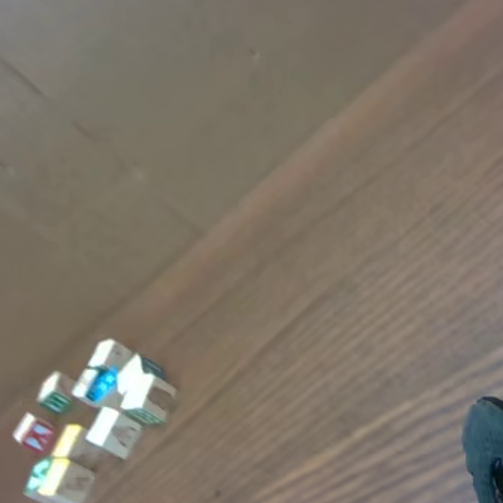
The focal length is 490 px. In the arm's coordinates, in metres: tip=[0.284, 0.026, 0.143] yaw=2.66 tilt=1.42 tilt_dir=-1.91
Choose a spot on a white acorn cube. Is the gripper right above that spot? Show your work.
White acorn cube: pixel (113, 436)
Where the gripper would land: below the image
Gap right in the image ≈ -0.275 m
Gap up in the image ≈ 0.177 m
Image right, in the arm's axes = (cos(yaw), sin(yaw)) = (cos(2.66), sin(2.66)) = (-0.886, 0.463)
Image up, in the arm's axes = (-sin(yaw), cos(yaw)) = (-0.463, -0.886)
Move = gap right × image right + gap up × image up = -0.275 × (-0.886, 0.463) + 0.177 × (-0.463, -0.886) = (0.162, -0.284) m
New position = tip + move = (0.284, 0.026) + (0.162, -0.284) = (0.446, -0.258) m
Distance to move = √(0.162² + (-0.284)²) = 0.327 m
Lined up (within 0.02 m)? 0.327 ≥ 0.02, so no
